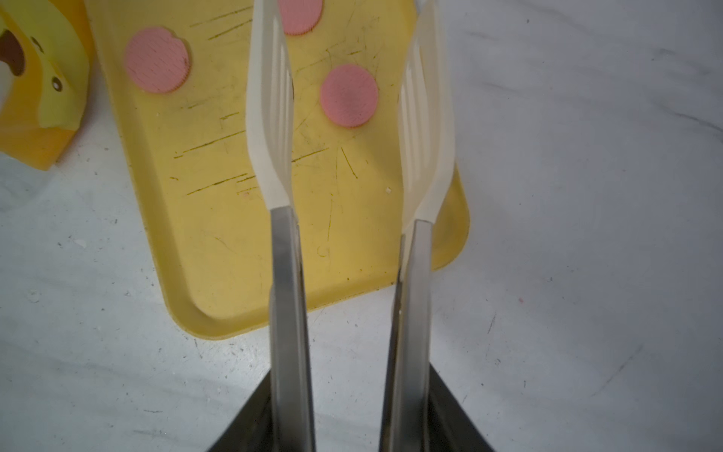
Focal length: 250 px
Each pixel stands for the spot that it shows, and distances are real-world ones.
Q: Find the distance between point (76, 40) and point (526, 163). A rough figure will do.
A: 330 millimetres
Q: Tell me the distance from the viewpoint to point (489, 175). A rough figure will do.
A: 198 millimetres
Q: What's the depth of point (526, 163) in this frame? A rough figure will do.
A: 201 millimetres
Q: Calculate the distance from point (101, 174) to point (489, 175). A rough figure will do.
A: 286 millimetres
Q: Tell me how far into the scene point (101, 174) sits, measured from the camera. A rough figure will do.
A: 179 millimetres
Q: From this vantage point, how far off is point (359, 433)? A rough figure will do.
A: 189 millimetres
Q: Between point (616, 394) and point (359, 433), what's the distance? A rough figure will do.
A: 209 millimetres
